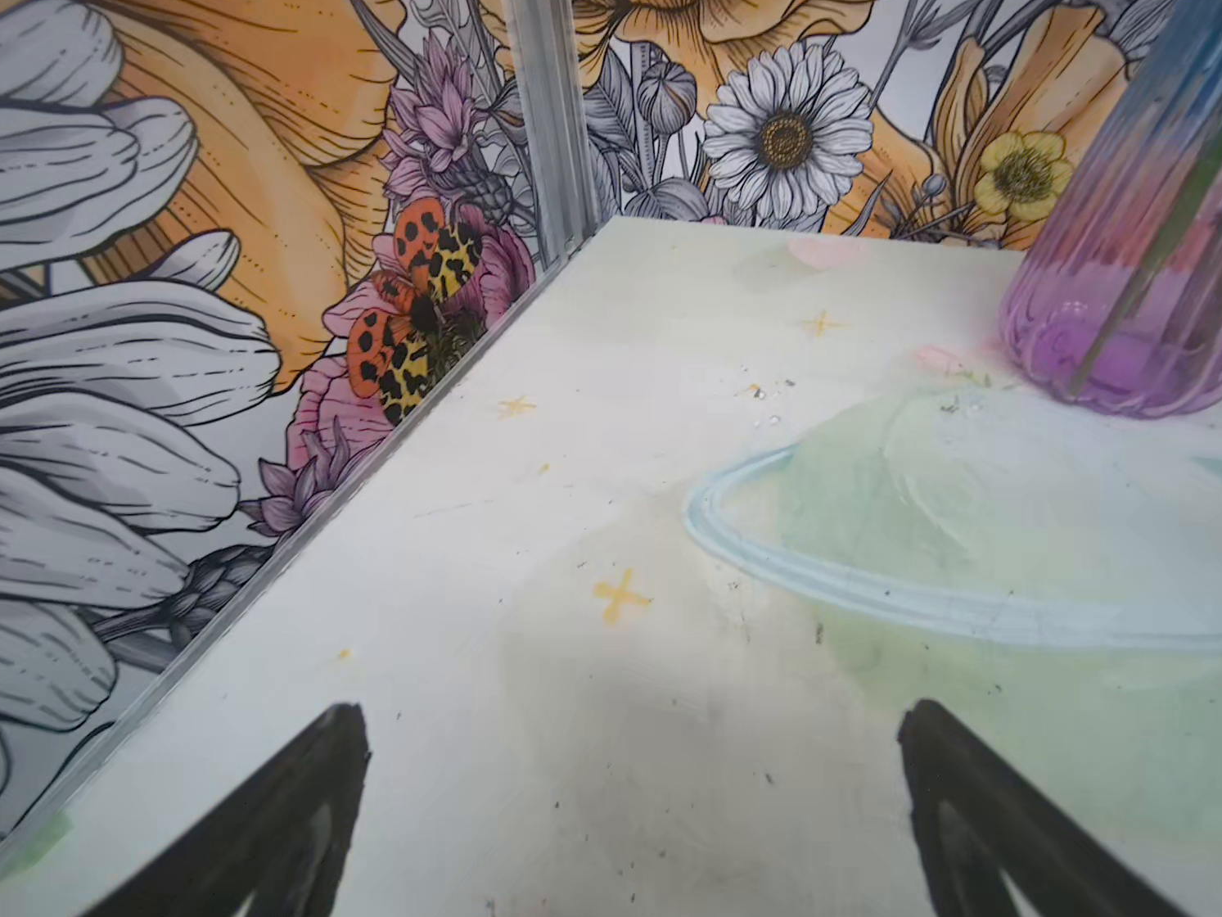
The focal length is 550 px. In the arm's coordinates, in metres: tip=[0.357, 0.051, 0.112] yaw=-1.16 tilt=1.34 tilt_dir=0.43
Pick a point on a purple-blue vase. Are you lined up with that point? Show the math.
Purple-blue vase: at (1175, 255)
Where the gripper would land if it went straight down: (659, 900)
Error right in the image ≈ 0.235 m
Error up in the image ≈ 0.180 m
Image right, in the arm's axes = (cos(yaw), sin(yaw)) = (cos(-1.16), sin(-1.16)) = (0.399, -0.917)
Image up, in the arm's axes = (-sin(yaw), cos(yaw)) = (0.917, 0.399)
Move = error right × image right + error up × image up = 0.235 × (0.399, -0.917) + 0.180 × (0.917, 0.399) = (0.259, -0.144) m
Target = tip + move = (0.357, 0.051) + (0.259, -0.144) = (0.616, -0.093) m
Length of the move = √(0.259² + (-0.144)²) = 0.296 m
Lined up (within 0.02 m)? 0.296 ≥ 0.02, so no
